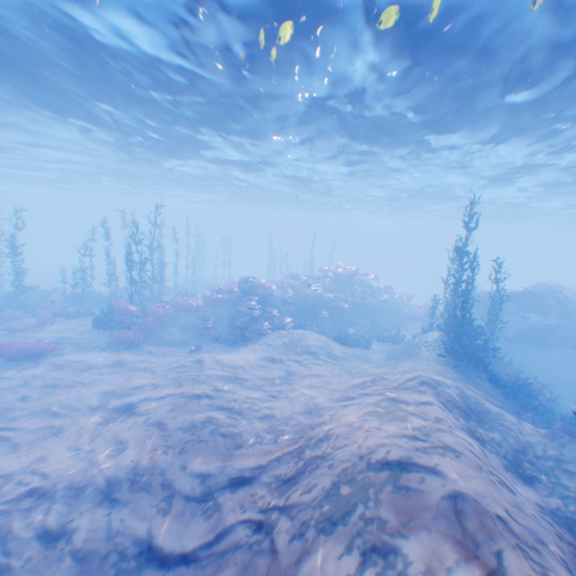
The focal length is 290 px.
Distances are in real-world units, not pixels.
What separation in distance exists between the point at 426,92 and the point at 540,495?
1362 cm

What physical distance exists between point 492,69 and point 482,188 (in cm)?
1982

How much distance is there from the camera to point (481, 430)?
7.14m

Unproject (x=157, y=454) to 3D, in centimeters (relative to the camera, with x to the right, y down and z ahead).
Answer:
(-297, 377, 653)

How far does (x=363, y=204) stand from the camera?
133ft

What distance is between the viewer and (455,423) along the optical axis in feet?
21.6

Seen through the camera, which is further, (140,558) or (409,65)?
(409,65)

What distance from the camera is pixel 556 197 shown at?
2795 cm

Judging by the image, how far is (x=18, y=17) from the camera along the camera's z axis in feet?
30.6

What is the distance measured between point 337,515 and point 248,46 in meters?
12.9

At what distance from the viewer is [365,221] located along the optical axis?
62.8 m

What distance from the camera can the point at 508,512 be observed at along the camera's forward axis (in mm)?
3502

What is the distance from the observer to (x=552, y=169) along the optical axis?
2003 cm

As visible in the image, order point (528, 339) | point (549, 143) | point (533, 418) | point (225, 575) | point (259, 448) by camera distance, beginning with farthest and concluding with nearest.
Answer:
point (528, 339) > point (549, 143) > point (533, 418) > point (259, 448) > point (225, 575)

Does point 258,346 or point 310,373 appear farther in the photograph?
point 258,346

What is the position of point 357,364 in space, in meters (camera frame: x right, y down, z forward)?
(3.27, 3.61, 13.50)

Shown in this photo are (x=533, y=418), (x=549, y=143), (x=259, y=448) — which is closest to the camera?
(x=259, y=448)

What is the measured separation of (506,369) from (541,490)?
35.2ft

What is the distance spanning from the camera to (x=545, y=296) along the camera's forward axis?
20109 millimetres

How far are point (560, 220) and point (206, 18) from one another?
5236 centimetres

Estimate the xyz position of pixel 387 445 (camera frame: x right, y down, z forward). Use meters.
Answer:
(1.52, 2.40, 4.41)

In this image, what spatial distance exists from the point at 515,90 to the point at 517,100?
0.90m

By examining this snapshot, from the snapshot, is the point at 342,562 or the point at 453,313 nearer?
the point at 342,562
